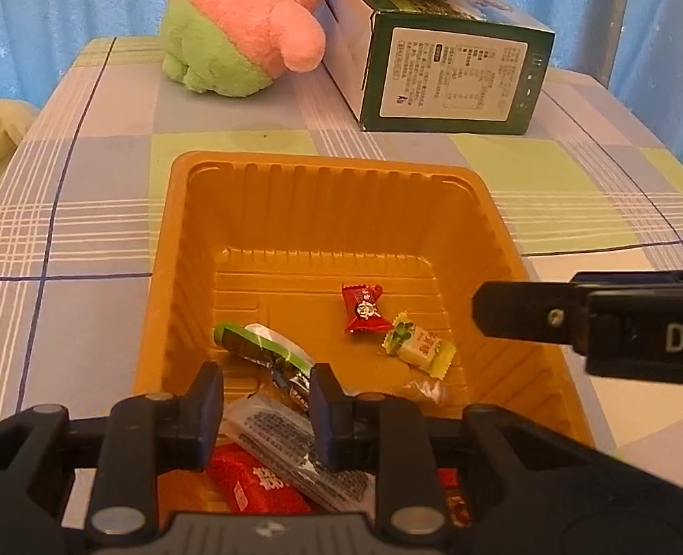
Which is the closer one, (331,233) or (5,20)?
(331,233)

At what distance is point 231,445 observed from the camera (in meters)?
0.239

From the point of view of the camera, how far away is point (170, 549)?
0.178ft

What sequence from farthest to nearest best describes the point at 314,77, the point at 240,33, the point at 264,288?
1. the point at 314,77
2. the point at 240,33
3. the point at 264,288

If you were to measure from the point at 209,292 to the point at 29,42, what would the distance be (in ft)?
2.885

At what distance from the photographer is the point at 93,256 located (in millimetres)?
331

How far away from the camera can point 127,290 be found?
0.319m

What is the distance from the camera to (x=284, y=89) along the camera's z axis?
21.00 inches

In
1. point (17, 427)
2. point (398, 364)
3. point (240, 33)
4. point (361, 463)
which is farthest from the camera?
point (240, 33)

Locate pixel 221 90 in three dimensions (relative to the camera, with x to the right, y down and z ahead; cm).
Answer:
(-11.9, -19.2, 48.9)

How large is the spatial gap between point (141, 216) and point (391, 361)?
8.38 inches

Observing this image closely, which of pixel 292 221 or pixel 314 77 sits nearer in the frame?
pixel 292 221

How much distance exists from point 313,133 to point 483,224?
0.711 feet

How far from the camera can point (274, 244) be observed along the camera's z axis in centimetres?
36.1

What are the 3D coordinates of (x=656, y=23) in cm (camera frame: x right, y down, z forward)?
(61.1, -45.3, 73.9)

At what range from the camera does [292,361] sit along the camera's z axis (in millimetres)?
265

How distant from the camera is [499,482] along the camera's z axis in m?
0.074

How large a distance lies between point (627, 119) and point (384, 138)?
434mm

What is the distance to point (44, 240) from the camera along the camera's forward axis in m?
0.331

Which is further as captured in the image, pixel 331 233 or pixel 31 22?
pixel 31 22

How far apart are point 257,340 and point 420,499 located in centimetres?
20.6

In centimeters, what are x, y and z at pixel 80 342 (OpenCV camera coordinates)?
(-15.9, 4.2, 28.5)

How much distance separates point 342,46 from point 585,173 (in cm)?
30.2
